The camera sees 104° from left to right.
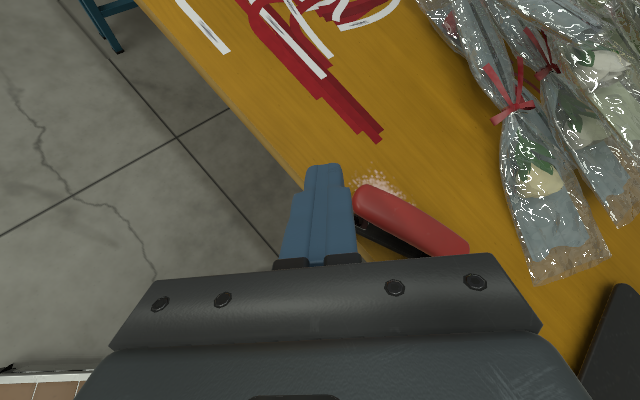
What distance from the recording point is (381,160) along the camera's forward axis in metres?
0.320

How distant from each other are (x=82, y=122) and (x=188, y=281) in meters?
1.292

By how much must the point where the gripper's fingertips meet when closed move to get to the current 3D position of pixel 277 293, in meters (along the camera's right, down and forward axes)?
(-0.015, 0.033, -0.090)

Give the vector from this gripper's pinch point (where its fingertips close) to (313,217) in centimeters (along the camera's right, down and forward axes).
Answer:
(-0.7, 1.7, -4.9)

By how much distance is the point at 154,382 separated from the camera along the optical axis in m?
0.050

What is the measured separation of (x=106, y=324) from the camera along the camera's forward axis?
80.2cm

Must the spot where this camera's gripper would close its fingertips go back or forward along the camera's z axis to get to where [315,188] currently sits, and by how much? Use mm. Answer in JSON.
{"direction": "back", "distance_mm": 30}

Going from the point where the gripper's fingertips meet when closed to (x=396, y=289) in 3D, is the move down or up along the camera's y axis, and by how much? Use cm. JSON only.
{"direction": "down", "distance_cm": 3.0}

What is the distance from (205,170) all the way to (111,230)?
377 mm

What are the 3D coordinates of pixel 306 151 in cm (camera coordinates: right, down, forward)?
(-1.6, -5.8, 30.0)

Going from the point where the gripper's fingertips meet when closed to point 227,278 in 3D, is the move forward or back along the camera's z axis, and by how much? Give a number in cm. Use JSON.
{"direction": "back", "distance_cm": 8.3}

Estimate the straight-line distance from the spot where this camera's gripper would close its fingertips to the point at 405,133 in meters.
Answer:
0.234

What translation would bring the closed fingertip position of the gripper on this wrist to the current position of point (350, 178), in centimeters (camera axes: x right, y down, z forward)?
(3.3, -1.6, 14.9)

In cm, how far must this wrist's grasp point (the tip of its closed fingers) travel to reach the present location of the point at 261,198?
91.6

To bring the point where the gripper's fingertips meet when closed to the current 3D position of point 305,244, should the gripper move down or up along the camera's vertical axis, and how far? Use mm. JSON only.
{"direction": "down", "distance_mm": 26}

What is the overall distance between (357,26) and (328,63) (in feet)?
0.309

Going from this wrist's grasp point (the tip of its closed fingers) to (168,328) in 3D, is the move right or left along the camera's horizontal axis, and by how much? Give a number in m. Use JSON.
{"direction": "left", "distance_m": 0.041}

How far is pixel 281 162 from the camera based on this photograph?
0.304 meters

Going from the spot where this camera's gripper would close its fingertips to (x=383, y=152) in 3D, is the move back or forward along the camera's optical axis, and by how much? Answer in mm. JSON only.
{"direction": "forward", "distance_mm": 171}

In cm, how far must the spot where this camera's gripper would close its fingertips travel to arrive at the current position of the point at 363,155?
17.7
